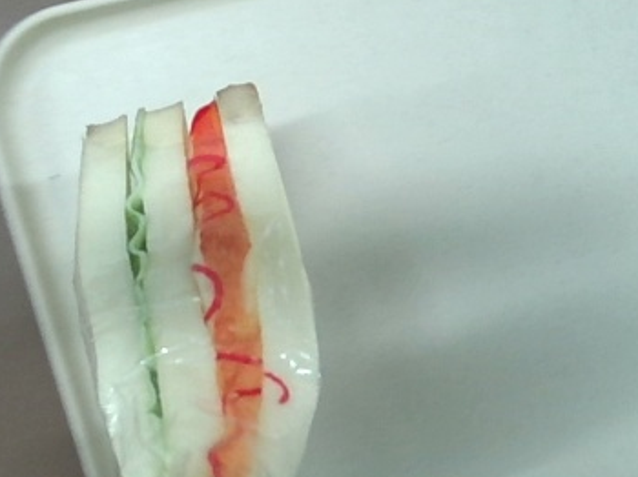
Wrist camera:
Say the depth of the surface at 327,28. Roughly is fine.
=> Looks like 25 cm.
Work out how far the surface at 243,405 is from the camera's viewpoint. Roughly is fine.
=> Around 12 cm.
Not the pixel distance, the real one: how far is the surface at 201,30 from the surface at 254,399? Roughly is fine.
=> Best guess: 16 cm.
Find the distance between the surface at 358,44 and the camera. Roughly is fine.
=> Approximately 25 cm.
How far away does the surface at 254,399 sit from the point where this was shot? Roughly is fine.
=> That's 12 cm.
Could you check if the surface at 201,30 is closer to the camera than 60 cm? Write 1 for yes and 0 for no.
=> 1
